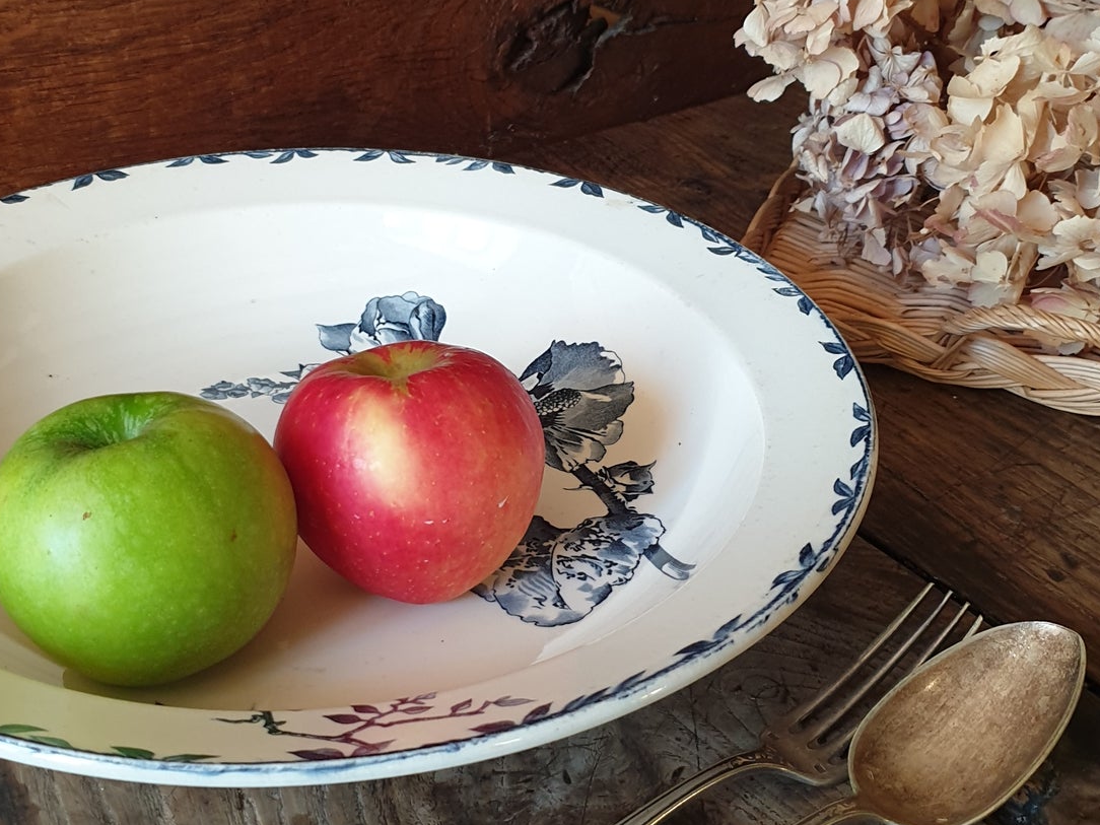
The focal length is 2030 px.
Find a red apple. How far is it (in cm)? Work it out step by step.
Position in the image: (411, 467)
Opposite edges: (288, 400), (526, 526)
Size in the image = sqrt((526 - 288)**2 + (526 - 400)**2) = 269 px
Physical size ~ 6.7 cm
Distance from the camera = focal length * physical size / size in the image = 2030 * 6.7 / 269 = 50.6 cm
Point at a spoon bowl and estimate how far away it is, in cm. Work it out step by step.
Position in the image: (968, 727)
Opposite edges: (866, 809), (1077, 636)
Size in the image = sqrt((1077 - 866)**2 + (809 - 636)**2) = 273 px
Physical size ~ 6.6 cm
Distance from the camera = focal length * physical size / size in the image = 2030 * 6.6 / 273 = 49.1 cm
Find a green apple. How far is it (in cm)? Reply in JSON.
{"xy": [138, 533], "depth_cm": 46.4}
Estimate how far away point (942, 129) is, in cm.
59.0
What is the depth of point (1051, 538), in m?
0.580
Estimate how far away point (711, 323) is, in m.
0.565
